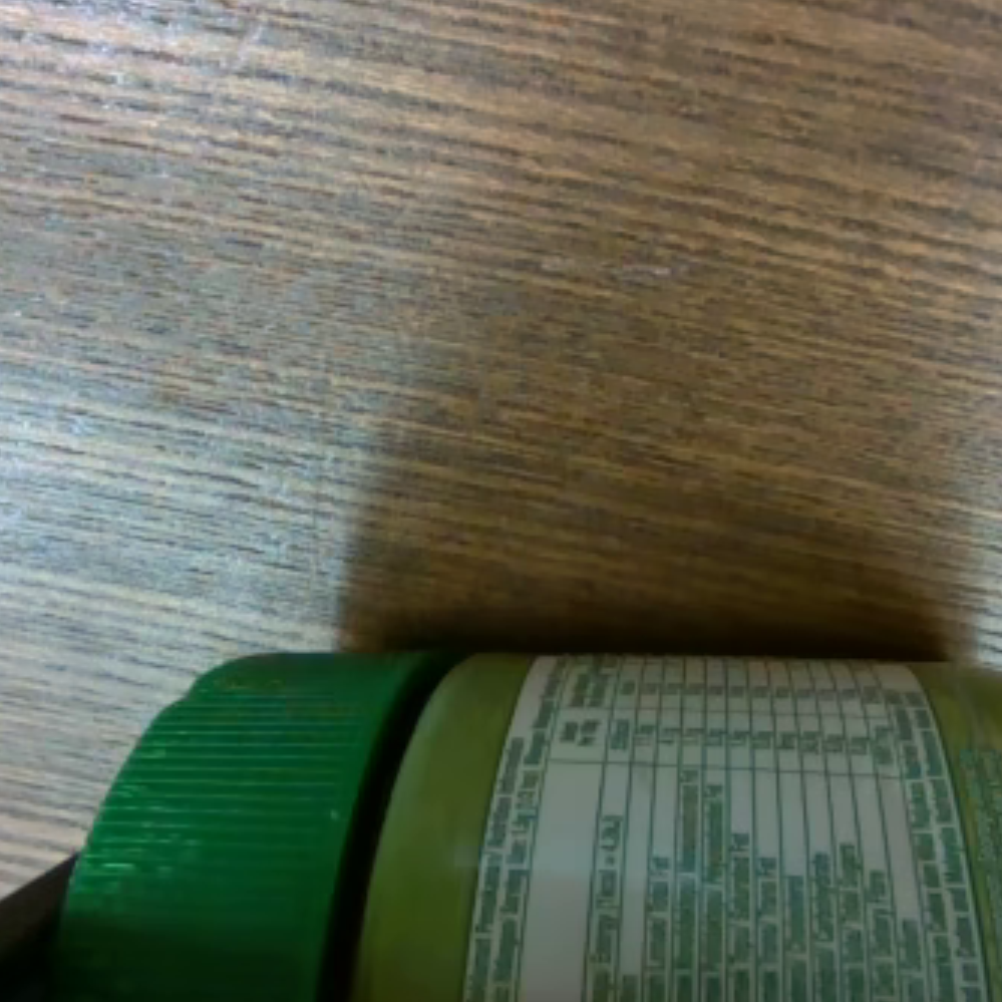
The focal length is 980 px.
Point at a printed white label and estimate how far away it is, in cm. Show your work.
Pixel: (726, 898)
Endpoints: (485, 835), (962, 865)
Span in pixels = √((962 - 485)² + (865 - 835)²) = 478 px
Physical span ≈ 3.3 cm
Distance from the camera = focal length · physical span / span in pixels = 980 · 3.3 / 478 = 6.8 cm
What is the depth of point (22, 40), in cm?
9.1
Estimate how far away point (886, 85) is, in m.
0.085
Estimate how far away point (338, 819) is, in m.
0.071
